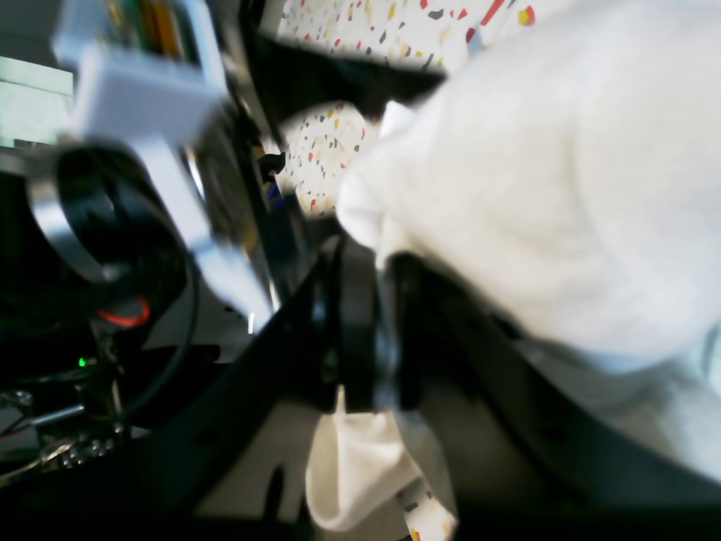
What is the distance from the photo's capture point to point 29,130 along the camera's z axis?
8.014 ft

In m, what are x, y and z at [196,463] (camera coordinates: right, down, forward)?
(-0.021, 0.025, 0.054)

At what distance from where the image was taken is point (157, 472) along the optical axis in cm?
5.3

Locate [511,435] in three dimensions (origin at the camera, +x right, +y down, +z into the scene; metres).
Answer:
(0.021, 0.023, 0.057)

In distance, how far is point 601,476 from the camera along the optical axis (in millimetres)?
49

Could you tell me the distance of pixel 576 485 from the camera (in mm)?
48

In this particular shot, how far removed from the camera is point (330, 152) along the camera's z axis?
0.49 metres

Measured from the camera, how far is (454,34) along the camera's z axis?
0.31 meters

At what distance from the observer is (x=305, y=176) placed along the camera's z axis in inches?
21.67

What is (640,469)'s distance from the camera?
0.162 feet

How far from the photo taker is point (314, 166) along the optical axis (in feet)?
1.73
